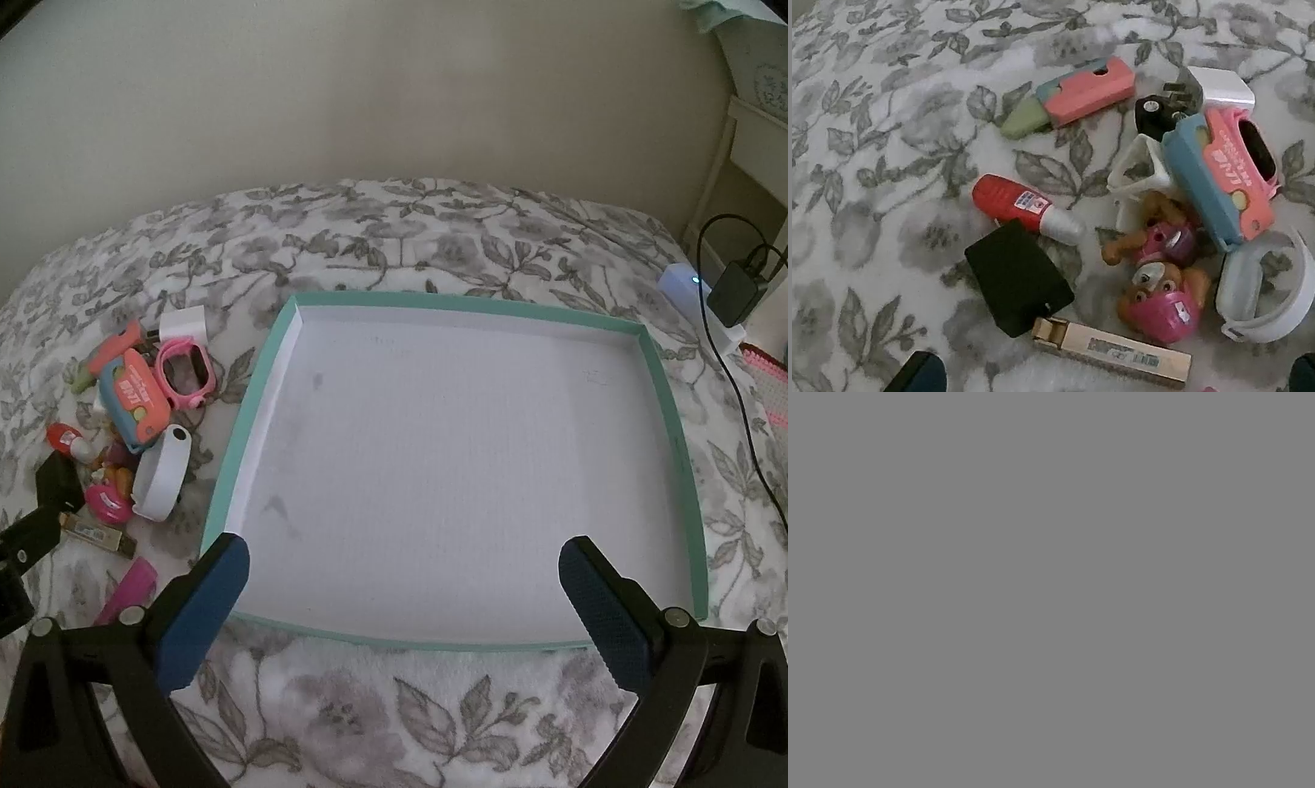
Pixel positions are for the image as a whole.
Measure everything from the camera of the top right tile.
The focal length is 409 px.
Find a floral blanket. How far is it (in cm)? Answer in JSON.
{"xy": [852, 156], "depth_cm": 29.3}
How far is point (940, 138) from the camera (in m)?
0.290
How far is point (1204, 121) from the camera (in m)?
0.201
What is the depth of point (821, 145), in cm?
30.6
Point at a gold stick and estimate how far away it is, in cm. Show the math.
Position in the image: (1112, 352)
Endpoints: (1032, 330), (1189, 373)
Apparent size = sqrt((1189 - 1032)^2 + (373 - 330)^2) = 163 px
Physical size ≈ 8.1 cm
Distance from the camera = focal length * physical size / apparent size = 409 * 8.1 / 163 = 20.3 cm
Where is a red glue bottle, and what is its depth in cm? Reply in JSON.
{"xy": [1026, 209], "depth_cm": 23.3}
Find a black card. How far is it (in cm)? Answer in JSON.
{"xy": [1019, 280], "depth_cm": 20.4}
